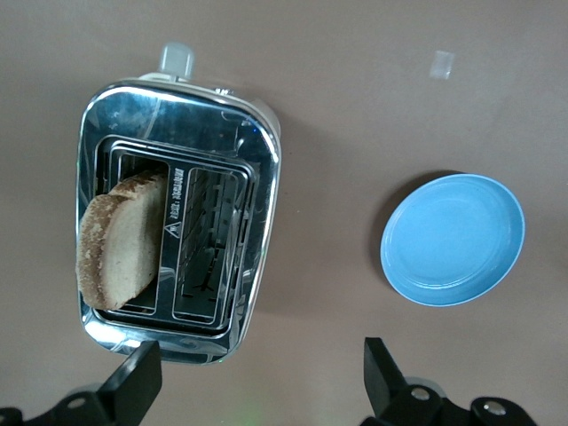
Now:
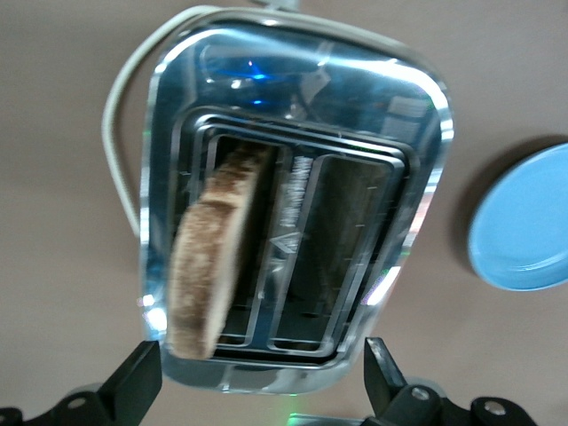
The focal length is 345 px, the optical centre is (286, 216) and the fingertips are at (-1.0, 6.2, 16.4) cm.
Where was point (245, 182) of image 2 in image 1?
[143, 185]
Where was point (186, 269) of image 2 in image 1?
[87, 232]
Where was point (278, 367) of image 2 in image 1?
[180, 336]
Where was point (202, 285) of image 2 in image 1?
[96, 244]
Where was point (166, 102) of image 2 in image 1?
[89, 132]
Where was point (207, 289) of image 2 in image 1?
[100, 247]
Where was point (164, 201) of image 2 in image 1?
[89, 197]
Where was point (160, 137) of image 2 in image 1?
[86, 154]
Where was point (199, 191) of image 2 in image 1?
[112, 191]
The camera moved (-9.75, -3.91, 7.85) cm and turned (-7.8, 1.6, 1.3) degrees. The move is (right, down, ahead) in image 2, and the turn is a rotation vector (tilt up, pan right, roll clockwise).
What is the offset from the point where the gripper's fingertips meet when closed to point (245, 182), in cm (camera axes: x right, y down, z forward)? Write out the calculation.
Same point in image 1: (143, 185)
Lens distortion: small
With the camera's turn undone = (143, 185) rotated by (7.8, -1.6, -1.3) degrees = (127, 140)
Parallax in x = 127 - 245 = -118 px
Pixels from centre = 127 - 286 = -159 px
Depth = (focal length · move right - pixels from centre · move ahead) / parallax = (345 · (-9.75) - (-159) · 7.85) / (-118) = (-3363.75 - (-1248.15)) / (-118) = -2115.6 / (-118) = 17.9 cm
Right of the camera = (x - centre x) · depth / focal length = (245 - 286) · 17.9 / 345 = -2.1 cm
Down from the camera = (y - centre y) · depth / focal length = (182 - 216) · 17.9 / 345 = -1.8 cm
Offset = (right, down, depth) - fingertips = (-2.1, -1.8, 17.9) - (-1.0, 6.2, 16.4) = (-1.1, -8.0, 1.5) cm
Between the fingers? no
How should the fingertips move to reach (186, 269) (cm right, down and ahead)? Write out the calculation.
Same point in image 1: (87, 232)
Lens distortion: small
With the camera's turn undone = (87, 232) rotated by (7.8, -1.6, -1.3) degrees = (73, 190)
Parallax in x = 73 - 186 = -113 px
Pixels from centre = 73 - 286 = -213 px
Depth = (focal length · move right - pixels from centre · move ahead) / parallax = (345 · (-9.75) - (-213) · 7.85) / (-113) = (-3363.75 - (-1672.05)) / (-113) = -1691.7 / (-113) = 15.0 cm
Right of the camera = (x - centre x) · depth / focal length = (186 - 286) · 15.0 / 345 = -4.3 cm
Down from the camera = (y - centre y) · depth / focal length = (269 - 216) · 15.0 / 345 = 2.3 cm
Offset = (right, down, depth) - fingertips = (-4.3, 2.3, 15.0) - (-1.0, 6.2, 16.4) = (-3.3, -3.9, -1.4) cm
Between the fingers? no
